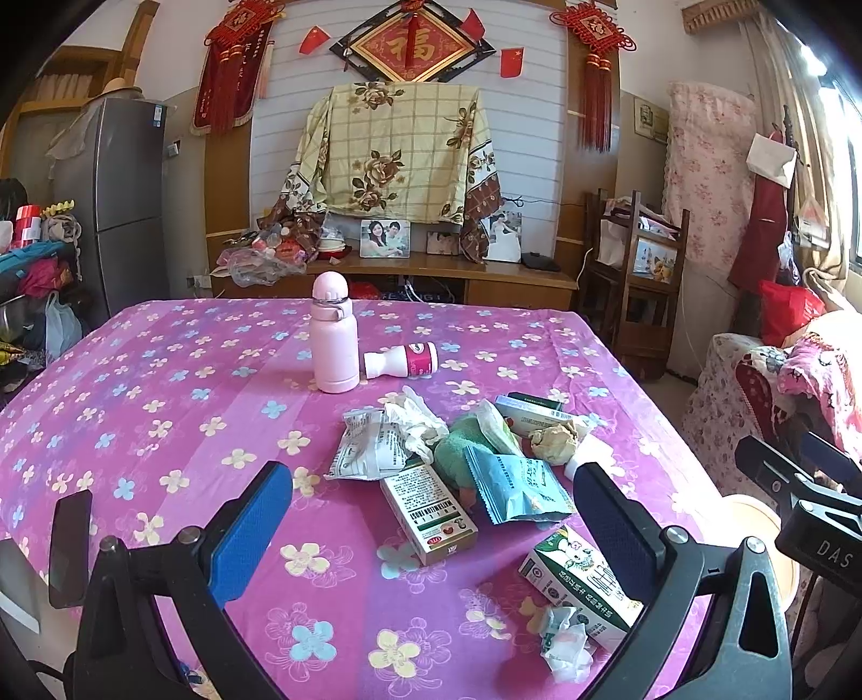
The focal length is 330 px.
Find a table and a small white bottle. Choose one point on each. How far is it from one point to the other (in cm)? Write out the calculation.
Table: pixel (162, 388), depth ≈ 42.9 cm
Small white bottle: pixel (402, 361), depth ≈ 48.9 cm
Offset across the image ≈ 41.9 cm
Depth offset = 48.9 - 42.9 = 6.0 cm
Straight-line distance = sqrt(offset across the image^2 + depth offset^2) = sqrt(41.9^2 + 6.0^2) = 42.3 cm
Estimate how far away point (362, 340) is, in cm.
62.8
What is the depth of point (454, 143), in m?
1.31
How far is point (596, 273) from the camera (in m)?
1.51
